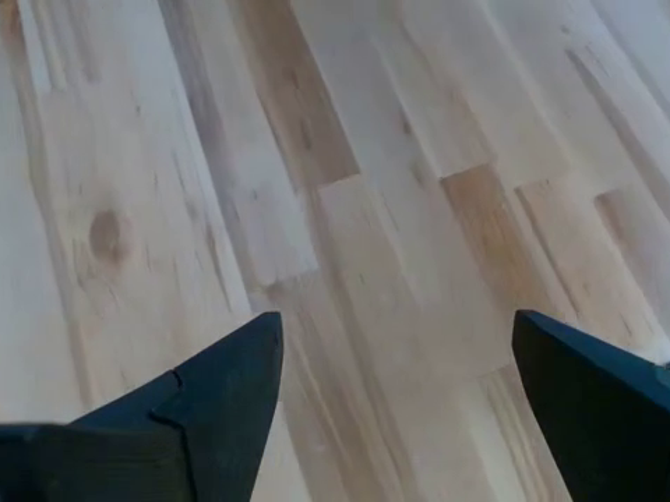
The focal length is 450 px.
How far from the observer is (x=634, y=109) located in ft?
1.002

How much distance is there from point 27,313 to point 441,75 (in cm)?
28.9

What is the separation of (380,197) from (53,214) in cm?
19.0

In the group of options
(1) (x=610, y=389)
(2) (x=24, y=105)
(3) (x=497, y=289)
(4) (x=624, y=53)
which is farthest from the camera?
(4) (x=624, y=53)

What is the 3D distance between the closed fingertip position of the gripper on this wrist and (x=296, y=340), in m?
0.147

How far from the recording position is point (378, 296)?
10.12 inches

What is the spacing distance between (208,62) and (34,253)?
0.158 meters

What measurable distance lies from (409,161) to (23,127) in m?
0.238

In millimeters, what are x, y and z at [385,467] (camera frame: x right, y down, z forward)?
(26, 111, 229)

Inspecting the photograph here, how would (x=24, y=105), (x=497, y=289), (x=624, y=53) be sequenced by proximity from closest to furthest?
(x=497, y=289) → (x=24, y=105) → (x=624, y=53)

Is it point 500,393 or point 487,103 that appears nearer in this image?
point 500,393

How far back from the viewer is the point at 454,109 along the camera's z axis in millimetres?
299

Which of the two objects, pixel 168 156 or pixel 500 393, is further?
pixel 168 156

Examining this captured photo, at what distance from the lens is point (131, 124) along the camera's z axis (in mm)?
287

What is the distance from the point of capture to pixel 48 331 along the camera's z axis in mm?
245

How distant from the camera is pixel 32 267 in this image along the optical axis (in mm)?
256

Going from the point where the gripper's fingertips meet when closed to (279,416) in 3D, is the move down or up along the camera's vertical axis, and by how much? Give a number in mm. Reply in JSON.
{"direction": "down", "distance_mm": 67}

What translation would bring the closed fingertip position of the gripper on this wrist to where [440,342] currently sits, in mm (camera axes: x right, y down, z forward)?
(43, 32, 142)

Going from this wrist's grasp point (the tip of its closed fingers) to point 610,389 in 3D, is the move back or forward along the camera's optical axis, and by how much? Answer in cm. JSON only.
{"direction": "back", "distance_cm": 4.0}

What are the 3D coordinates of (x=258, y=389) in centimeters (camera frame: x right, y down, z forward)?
(-1.5, 2.7, 8.8)

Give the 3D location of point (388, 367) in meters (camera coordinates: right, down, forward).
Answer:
(0.030, 0.064, 0.245)

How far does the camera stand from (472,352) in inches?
9.82

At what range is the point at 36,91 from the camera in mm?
292

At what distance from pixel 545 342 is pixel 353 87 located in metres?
0.251

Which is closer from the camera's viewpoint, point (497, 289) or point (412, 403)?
point (412, 403)

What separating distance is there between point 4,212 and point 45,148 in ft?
0.146

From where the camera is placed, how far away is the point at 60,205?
0.879 ft
